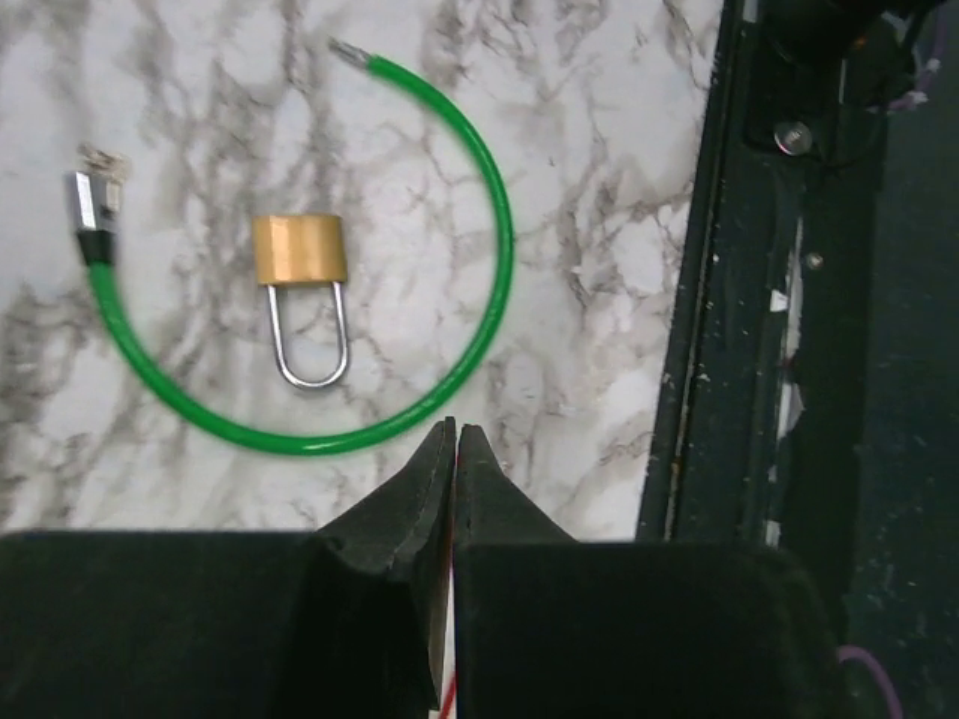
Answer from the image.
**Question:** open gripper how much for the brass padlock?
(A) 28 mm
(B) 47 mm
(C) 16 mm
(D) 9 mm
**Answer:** B

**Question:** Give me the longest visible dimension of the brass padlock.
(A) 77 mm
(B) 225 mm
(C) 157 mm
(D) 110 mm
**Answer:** D

